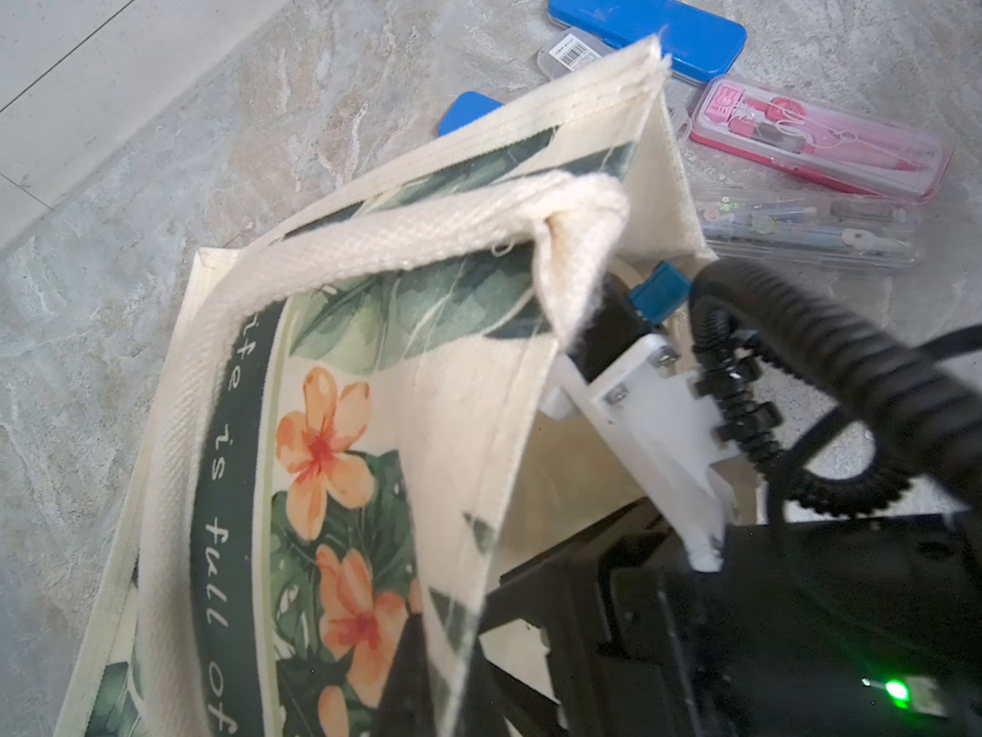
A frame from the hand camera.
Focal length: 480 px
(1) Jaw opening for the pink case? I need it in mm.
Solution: 55 millimetres, roughly.
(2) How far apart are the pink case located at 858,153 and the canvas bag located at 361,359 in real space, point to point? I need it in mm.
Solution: About 397 millimetres apart.
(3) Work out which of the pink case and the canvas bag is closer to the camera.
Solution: That's the canvas bag.
